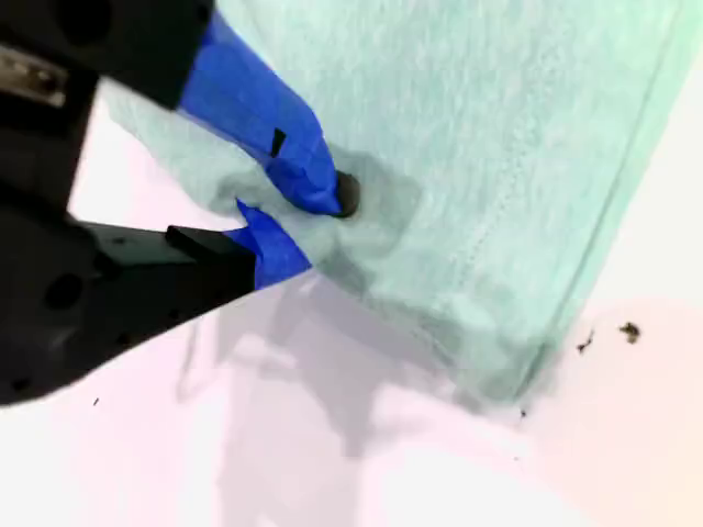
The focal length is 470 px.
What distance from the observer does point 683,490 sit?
0.084 meters

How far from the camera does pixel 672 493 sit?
0.085 m

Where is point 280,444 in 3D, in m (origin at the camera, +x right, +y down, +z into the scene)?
(-0.026, 0.057, 0.130)

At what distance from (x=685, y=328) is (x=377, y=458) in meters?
0.073

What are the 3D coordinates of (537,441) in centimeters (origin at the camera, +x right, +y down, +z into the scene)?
(3.3, 4.2, 9.7)

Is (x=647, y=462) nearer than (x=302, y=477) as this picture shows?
Yes

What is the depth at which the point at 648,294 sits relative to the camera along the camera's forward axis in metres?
0.092

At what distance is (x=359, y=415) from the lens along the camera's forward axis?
0.391 feet

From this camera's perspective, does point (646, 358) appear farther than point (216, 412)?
No

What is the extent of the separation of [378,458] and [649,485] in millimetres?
56

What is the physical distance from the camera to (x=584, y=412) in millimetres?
94

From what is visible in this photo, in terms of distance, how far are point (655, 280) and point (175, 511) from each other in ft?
0.487

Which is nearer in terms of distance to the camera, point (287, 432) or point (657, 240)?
point (657, 240)

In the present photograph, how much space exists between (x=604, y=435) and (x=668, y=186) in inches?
2.12

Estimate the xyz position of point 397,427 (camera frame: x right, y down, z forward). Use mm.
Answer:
(5, 46, 114)

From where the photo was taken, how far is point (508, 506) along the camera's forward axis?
0.097 m

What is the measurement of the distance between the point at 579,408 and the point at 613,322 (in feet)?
0.066

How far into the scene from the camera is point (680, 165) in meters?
0.092

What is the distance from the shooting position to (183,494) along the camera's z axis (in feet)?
0.476

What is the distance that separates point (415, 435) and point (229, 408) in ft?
0.203

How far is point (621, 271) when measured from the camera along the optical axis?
0.310 feet
